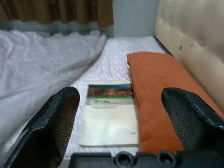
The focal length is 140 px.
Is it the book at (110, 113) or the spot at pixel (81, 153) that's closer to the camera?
Closer: the spot at pixel (81, 153)
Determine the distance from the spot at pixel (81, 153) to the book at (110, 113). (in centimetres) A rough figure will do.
I get 41 centimetres.
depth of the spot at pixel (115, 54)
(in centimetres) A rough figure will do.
The depth is 83 centimetres.
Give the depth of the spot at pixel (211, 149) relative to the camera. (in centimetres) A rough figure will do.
I'd estimate 6 centimetres.
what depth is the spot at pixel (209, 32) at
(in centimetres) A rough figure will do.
The camera is 46 centimetres from the spot at pixel (209, 32).
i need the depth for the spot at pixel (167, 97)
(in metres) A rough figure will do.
0.10 metres, roughly.
